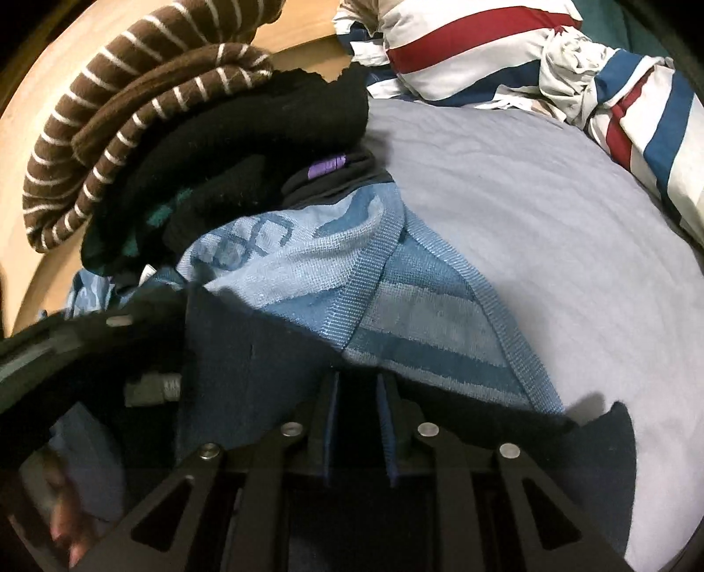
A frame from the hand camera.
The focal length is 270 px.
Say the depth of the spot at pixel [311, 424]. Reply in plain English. I'd estimate 83 millimeters.
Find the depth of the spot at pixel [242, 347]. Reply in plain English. The spot at pixel [242, 347] sits about 119 millimeters away.
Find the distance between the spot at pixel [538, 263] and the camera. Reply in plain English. 118 millimeters.
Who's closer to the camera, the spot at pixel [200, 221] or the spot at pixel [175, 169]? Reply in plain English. The spot at pixel [175, 169] is nearer the lens.
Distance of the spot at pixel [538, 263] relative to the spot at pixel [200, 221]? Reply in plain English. I'd say 206 millimeters.
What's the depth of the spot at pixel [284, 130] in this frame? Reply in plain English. Looks like 140 millimeters.
